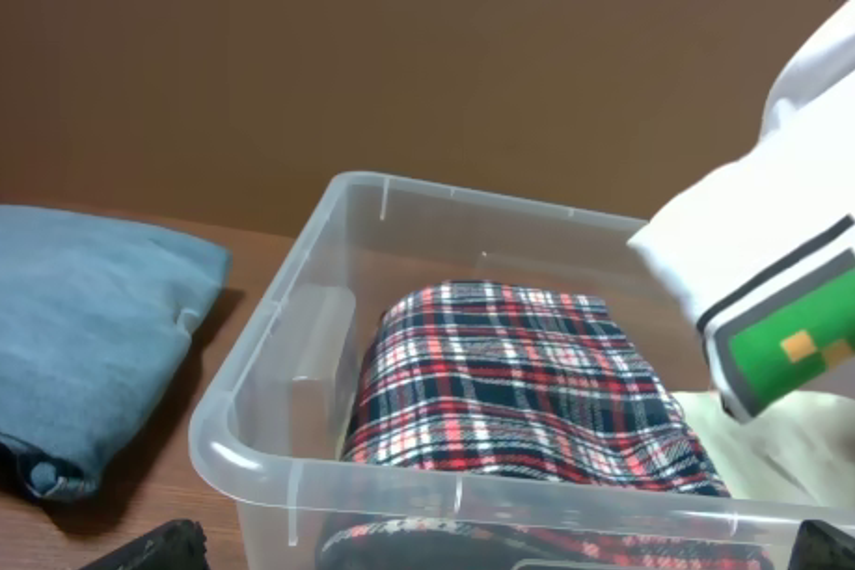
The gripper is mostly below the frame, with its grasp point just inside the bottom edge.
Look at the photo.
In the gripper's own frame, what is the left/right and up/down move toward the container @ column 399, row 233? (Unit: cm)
left by 6.8 cm, down by 4.1 cm
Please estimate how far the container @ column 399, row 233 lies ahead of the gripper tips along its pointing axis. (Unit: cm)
31.1 cm
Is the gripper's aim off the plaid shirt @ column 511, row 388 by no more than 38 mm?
no
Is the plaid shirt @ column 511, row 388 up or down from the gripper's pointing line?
down
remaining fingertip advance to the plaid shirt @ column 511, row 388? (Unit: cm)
17.8 cm
